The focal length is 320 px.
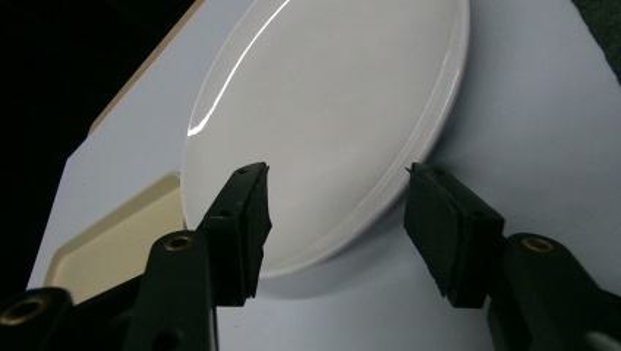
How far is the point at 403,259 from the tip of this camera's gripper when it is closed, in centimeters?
3.9

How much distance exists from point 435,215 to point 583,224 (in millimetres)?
52

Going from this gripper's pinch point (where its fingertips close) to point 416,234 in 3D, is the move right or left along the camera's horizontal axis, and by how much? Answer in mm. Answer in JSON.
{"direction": "right", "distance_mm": 22}

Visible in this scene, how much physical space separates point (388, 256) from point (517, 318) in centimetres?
6.7

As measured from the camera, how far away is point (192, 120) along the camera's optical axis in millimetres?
241

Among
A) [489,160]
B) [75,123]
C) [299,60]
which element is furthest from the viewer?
[75,123]

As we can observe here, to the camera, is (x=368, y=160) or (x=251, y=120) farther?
(x=251, y=120)

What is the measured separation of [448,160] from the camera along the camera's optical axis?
0.127 metres

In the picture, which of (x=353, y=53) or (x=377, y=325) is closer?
(x=377, y=325)

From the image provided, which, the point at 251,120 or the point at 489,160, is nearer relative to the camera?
the point at 489,160

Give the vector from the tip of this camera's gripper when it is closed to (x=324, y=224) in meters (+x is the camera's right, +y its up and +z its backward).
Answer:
(-0.002, -0.016, -0.034)

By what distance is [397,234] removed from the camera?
127 millimetres

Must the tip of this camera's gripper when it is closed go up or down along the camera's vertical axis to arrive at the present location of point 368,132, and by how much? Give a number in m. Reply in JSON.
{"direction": "up", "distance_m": 0.027}

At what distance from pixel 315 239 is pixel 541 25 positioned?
0.406 ft

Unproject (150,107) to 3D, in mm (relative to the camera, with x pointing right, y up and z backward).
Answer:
(-200, 85, -398)

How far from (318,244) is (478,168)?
7.1cm

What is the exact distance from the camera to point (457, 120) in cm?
13.0

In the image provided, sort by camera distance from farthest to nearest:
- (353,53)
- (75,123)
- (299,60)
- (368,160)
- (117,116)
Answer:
1. (75,123)
2. (117,116)
3. (299,60)
4. (353,53)
5. (368,160)

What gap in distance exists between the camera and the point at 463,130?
0.417 ft

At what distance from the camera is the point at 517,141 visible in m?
0.113

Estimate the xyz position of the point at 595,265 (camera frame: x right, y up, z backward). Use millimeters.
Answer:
(80, -25, -89)

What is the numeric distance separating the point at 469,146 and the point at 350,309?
0.265 feet

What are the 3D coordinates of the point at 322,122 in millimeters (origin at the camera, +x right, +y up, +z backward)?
(7, 29, -173)

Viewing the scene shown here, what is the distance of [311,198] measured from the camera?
158 mm

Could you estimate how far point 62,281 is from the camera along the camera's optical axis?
0.416 m

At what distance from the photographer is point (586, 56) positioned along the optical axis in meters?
0.107

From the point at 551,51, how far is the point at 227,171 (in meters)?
0.179
